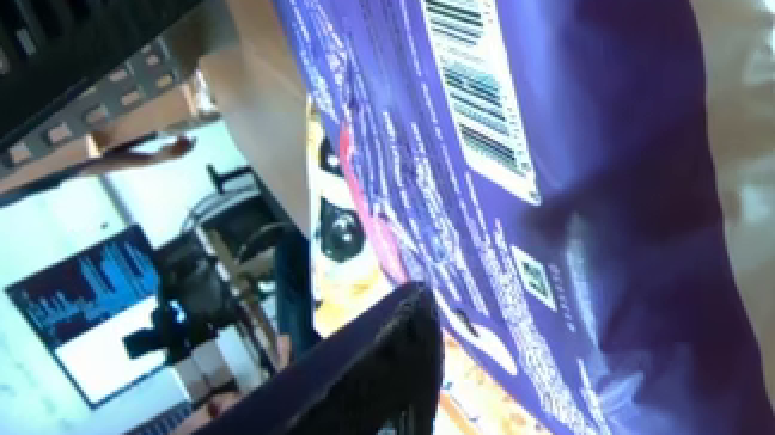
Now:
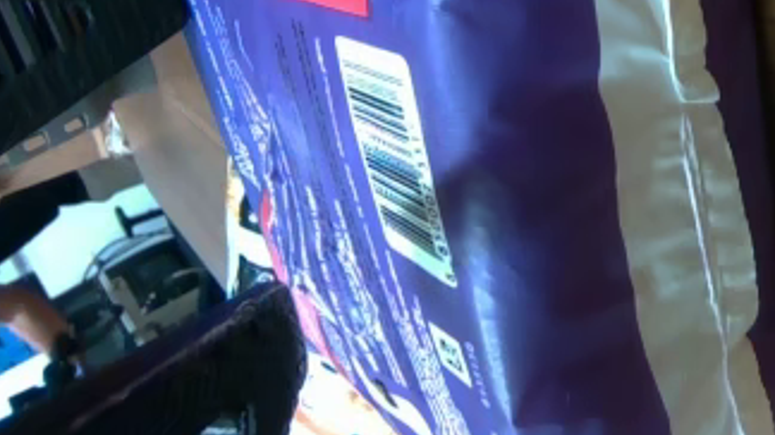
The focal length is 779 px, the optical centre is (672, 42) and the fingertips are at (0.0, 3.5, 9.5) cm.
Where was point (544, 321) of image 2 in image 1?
[630, 240]
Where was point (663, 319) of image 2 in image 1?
[753, 244]
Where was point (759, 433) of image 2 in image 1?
out of view
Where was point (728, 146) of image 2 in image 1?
out of view
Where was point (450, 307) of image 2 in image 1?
[533, 227]
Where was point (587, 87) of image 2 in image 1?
out of view
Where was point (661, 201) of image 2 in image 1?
[751, 121]
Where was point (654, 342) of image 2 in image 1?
[743, 269]
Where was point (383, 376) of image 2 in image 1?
[465, 305]
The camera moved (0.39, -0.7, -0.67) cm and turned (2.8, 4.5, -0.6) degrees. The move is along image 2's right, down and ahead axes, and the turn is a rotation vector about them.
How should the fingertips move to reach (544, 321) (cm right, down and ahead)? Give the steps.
Match in image 1: (630, 240)
Lens distortion: small
Corrected for the turn = (630, 240) rotated by (-2.8, -4.5, 0.6) degrees = (565, 282)
Shift in y = 282 - 321 = -39 px
Pixels from centre = 282 - 42 = 240 px
Depth = (focal length * move down - pixels from centre * move ahead) / shift = (779 * (-0.7) - 240 * (-0.67)) / (-39) = (-545.3 - (-160.8)) / (-39) = -384.5 / (-39) = 9.9 cm
Right of the camera = (x - centre x) * depth / focal length = (544 - 672) * 9.9 / 779 = -1.6 cm
Down from the camera = (y - centre y) * depth / focal length = (321 - 42) * 9.9 / 779 = 3.5 cm
From the fingertips = (right, down, depth) - fingertips = (-1.6, 3.5, 9.9) - (0.0, 3.5, 9.5) = (-1.6, 0.0, 0.4) cm
If I closed now, would that point be between the fingertips? yes
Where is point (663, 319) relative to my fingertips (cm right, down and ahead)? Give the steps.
Match in image 1: (753, 244)
Lens distortion: small
Corrected for the turn = (753, 244) rotated by (-2.8, -4.5, 0.6) degrees = (690, 285)
Shift in y = 285 - 319 = -34 px
Pixels from centre = 285 - 42 = 243 px
Depth = (focal length * move down - pixels from centre * move ahead) / shift = (779 * (-0.7) - 243 * (-0.67)) / (-34) = (-545.3 - (-162.81)) / (-34) = -382.49 / (-34) = 11.2 cm
Right of the camera = (x - centre x) * depth / focal length = (663 - 672) * 11.2 / 779 = -0.1 cm
Down from the camera = (y - centre y) * depth / focal length = (319 - 42) * 11.2 / 779 = 4.0 cm
From the fingertips = (right, down, depth) - fingertips = (-0.1, 4.0, 11.2) - (0.0, 3.5, 9.5) = (-0.1, 0.5, 1.7) cm
If I closed now, would that point be between the fingertips? maybe
